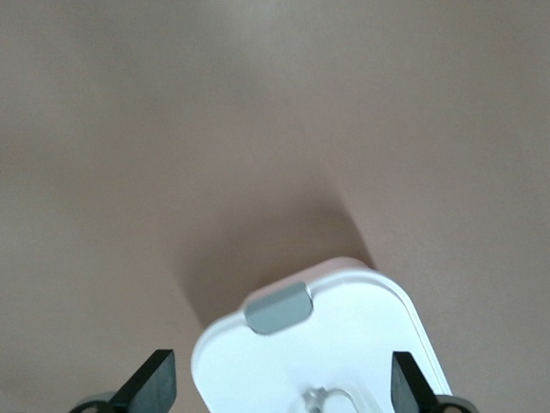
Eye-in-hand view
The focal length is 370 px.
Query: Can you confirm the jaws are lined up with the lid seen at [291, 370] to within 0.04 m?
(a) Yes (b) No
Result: (b) No
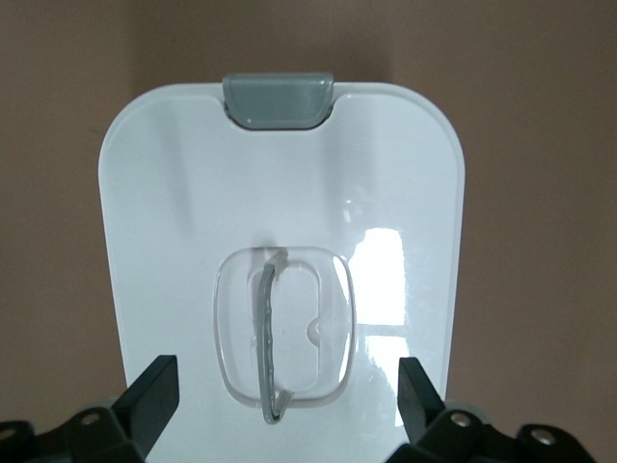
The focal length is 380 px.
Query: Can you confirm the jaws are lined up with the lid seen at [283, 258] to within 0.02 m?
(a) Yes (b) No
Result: (b) No
